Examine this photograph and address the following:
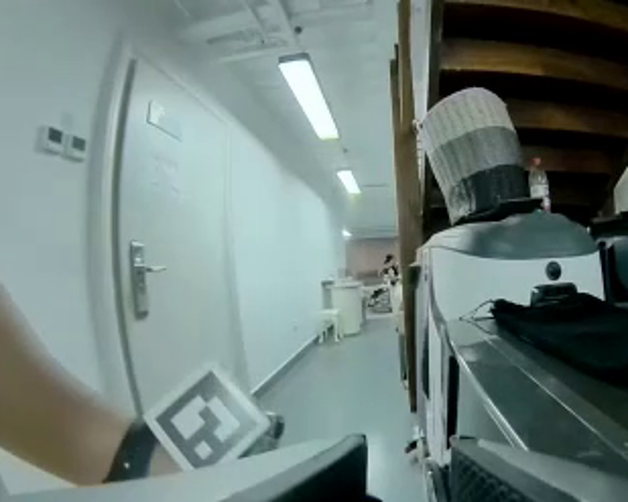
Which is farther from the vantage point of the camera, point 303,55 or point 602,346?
point 303,55

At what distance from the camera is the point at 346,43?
205.4 cm

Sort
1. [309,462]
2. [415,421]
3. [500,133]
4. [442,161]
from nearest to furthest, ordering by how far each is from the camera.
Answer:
[309,462] < [500,133] < [442,161] < [415,421]

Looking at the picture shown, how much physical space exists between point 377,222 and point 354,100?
2024 millimetres

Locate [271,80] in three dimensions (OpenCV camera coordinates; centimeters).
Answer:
(-41.3, -143.2, 256.1)

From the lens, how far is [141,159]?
1459 mm

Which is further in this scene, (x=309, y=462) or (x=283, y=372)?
(x=283, y=372)

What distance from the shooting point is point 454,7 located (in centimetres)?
93.3

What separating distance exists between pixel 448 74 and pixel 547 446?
141.4 cm

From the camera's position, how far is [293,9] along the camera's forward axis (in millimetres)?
1483

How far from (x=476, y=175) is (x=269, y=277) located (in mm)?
2201

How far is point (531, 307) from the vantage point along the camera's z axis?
0.41m

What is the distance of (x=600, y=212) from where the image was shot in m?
1.48

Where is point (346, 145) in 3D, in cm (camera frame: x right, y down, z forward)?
(36.0, -131.1, 378.1)

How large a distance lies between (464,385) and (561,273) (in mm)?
626

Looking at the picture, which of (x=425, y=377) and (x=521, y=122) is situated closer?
(x=425, y=377)

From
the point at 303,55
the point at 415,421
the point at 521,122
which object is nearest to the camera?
the point at 521,122

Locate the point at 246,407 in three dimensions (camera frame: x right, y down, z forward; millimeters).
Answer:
(-50, 103, 199)

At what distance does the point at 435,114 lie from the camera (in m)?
0.99

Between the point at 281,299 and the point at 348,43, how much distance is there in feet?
7.43

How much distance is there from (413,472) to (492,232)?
118.4 centimetres

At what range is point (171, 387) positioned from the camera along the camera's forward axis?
1.49m

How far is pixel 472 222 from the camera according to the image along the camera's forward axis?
0.89m
